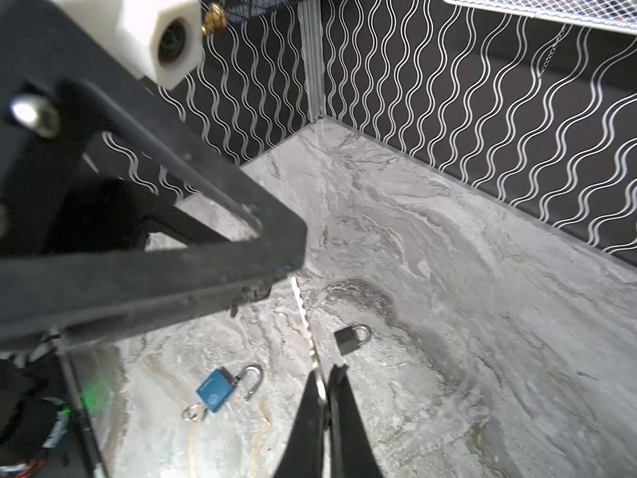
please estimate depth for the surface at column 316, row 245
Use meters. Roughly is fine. About 0.50 meters
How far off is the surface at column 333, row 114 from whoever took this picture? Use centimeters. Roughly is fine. About 79 centimeters
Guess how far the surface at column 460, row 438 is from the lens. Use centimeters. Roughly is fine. About 32 centimeters
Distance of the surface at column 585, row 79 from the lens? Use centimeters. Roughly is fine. About 38 centimeters
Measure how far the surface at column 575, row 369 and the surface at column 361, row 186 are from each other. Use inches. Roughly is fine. About 17 inches
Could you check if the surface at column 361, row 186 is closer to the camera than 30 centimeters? No
